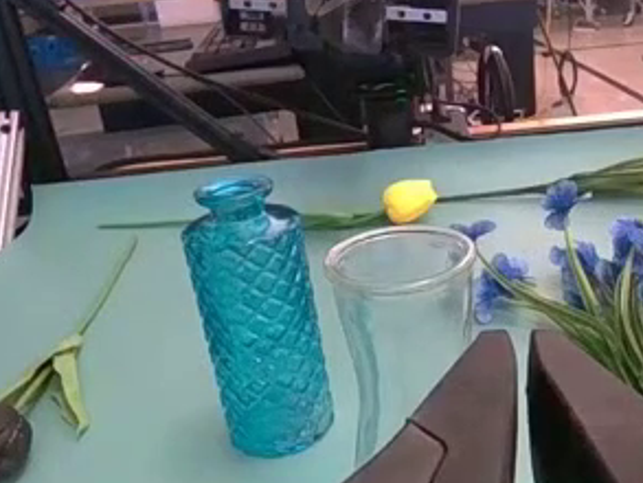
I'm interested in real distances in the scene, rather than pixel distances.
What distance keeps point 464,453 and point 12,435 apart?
1.143ft

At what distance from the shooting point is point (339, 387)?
381mm

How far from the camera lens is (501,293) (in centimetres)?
44.2

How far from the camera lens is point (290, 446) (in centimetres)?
34.3

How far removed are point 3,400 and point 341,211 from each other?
28.4 centimetres

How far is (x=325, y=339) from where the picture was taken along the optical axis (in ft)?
1.407

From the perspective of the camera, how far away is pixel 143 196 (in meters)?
0.714

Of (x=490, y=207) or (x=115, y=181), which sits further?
(x=115, y=181)

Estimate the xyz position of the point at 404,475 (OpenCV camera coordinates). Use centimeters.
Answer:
(0.8, 2.1, 6.3)

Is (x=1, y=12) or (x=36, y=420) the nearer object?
(x=36, y=420)

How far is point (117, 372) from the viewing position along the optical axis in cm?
42.6

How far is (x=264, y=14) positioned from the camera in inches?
22.66

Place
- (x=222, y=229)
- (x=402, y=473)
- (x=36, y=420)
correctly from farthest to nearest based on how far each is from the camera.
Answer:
(x=36, y=420) > (x=222, y=229) > (x=402, y=473)

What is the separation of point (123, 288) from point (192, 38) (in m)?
0.639

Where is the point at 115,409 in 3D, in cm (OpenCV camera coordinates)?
(-10.4, 8.7, 39.4)

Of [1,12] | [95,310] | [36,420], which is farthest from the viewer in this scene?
[1,12]

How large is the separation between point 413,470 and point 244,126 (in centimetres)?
77.2

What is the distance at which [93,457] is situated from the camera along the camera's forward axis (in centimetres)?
36.2

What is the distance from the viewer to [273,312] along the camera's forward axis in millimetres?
331

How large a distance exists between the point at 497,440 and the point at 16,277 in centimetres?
55.4

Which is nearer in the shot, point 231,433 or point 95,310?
point 231,433

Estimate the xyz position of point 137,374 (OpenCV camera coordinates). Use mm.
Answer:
(-99, 74, 421)

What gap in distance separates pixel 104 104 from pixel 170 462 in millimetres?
636
